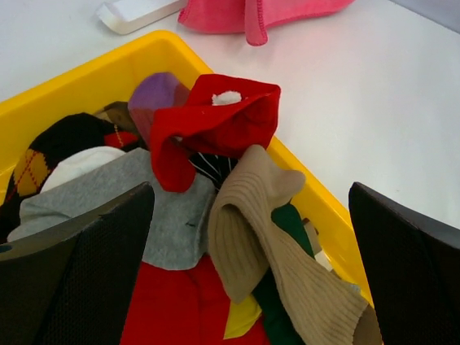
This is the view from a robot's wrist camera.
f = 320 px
<question>Does aligning the hand with the dark green sock seen at (282,334) involve moving right?</question>
<answer>yep</answer>
<question>what sideways move puts the gripper in line with the tan sock seen at (325,307) in centimeters? No need to be exact.</question>
<answer>right by 6 cm</answer>
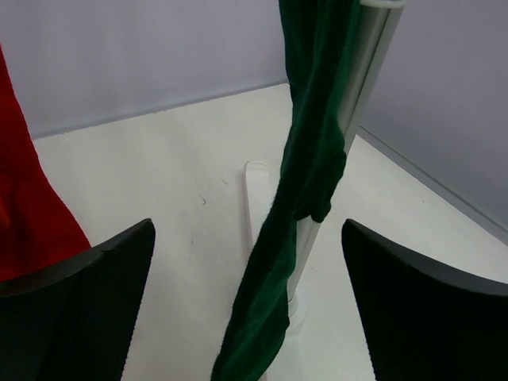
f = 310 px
<question>Does aligning the hand with the dark green sock involve moving right?</question>
<answer>yep</answer>
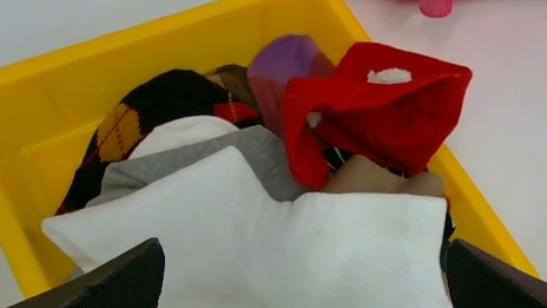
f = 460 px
<question>Does aligning the hand with the bin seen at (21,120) involve moving right?</question>
<answer>nope</answer>
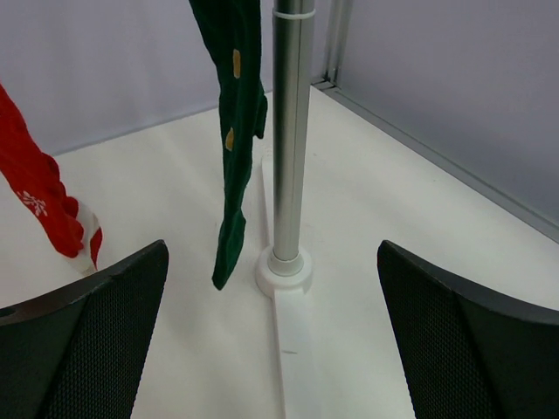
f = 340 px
<question>Does aligning the hand with the Santa sock seen at (31,174) involve moving right?</question>
<answer>nope</answer>
